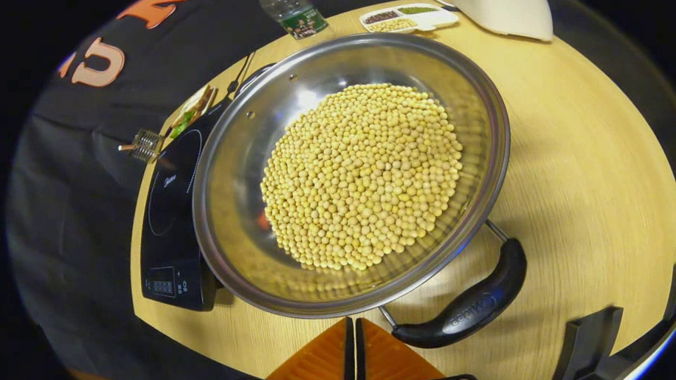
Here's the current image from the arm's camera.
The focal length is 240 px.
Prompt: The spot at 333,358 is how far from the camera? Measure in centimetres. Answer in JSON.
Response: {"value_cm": 8.0}

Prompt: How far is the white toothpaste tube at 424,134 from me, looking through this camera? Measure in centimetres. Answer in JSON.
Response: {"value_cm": null}

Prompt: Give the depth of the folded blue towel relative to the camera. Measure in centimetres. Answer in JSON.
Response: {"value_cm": null}

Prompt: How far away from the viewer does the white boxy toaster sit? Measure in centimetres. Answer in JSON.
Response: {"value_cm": null}

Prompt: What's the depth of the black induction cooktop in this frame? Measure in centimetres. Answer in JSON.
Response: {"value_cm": 27.5}

